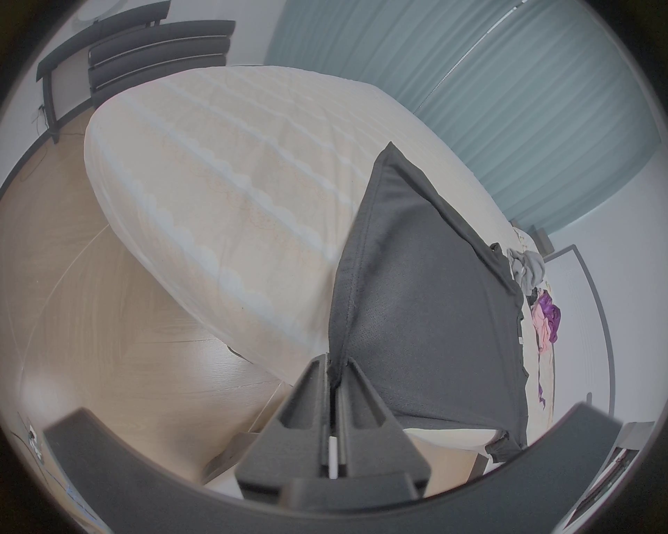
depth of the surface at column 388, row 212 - 8.7 in
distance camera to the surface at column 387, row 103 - 26.8 in
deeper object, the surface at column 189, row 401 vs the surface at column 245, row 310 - the surface at column 189, row 401
